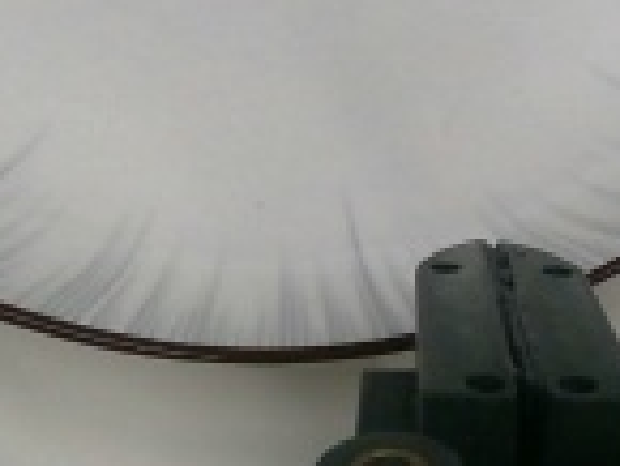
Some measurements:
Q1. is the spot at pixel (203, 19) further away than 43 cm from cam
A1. nope

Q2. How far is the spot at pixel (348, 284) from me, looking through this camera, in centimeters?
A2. 15.9 cm

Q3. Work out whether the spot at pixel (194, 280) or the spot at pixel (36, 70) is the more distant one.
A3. the spot at pixel (36, 70)

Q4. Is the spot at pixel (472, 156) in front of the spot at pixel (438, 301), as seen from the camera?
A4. nope

